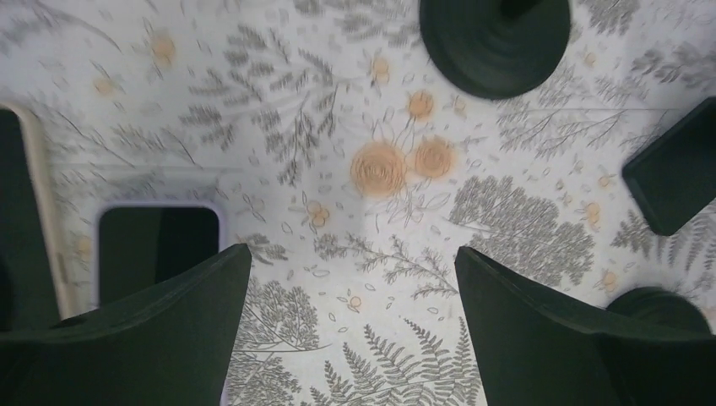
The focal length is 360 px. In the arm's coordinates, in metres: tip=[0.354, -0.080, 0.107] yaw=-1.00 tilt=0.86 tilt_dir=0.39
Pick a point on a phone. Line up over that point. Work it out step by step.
Phone: at (669, 173)
Where the gripper would land: (325, 230)
Gap right in the picture ≈ 0.278 m
Gap up in the picture ≈ 0.043 m
Picture right, in the arm's axes = (cos(yaw), sin(yaw)) = (cos(-1.00), sin(-1.00)) = (0.540, -0.841)
Picture up, in the arm's axes = (-sin(yaw), cos(yaw)) = (0.841, 0.540)
Move = gap right × picture right + gap up × picture up = 0.278 × (0.540, -0.841) + 0.043 × (0.841, 0.540) = (0.186, -0.211) m
Goal = tip + move = (0.354, -0.080) + (0.186, -0.211) = (0.540, -0.291) m
Distance to move = √(0.186² + (-0.211)²) = 0.281 m
Lined up before moving (within 0.02 m)? 0.281 ≥ 0.02, so no
